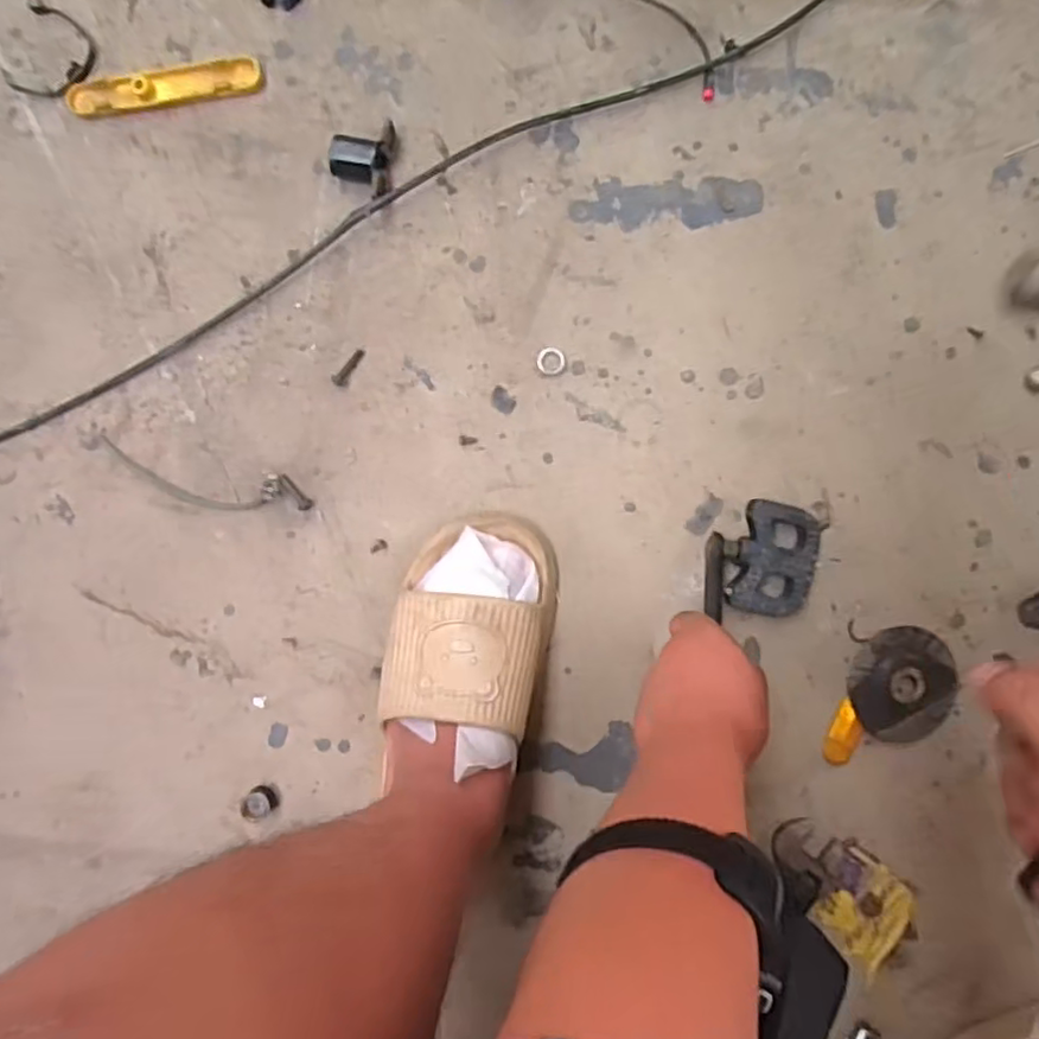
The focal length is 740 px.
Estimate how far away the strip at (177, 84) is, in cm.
58.0
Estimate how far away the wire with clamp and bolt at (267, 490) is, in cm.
58.0
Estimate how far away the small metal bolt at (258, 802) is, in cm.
58.3
